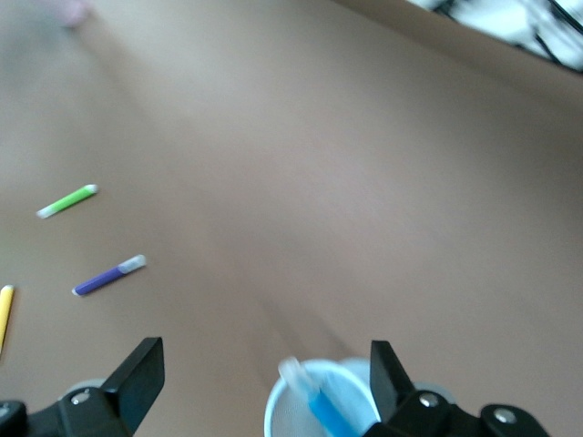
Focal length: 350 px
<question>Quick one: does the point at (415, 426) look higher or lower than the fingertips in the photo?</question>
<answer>Lower.</answer>
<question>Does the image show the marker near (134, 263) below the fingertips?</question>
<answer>No.</answer>
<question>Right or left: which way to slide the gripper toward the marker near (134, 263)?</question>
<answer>left</answer>
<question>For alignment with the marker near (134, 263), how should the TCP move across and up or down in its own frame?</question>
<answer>0.205 m left / 0.037 m down.</answer>
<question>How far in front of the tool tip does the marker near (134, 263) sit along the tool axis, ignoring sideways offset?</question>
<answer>0.317 m.</answer>
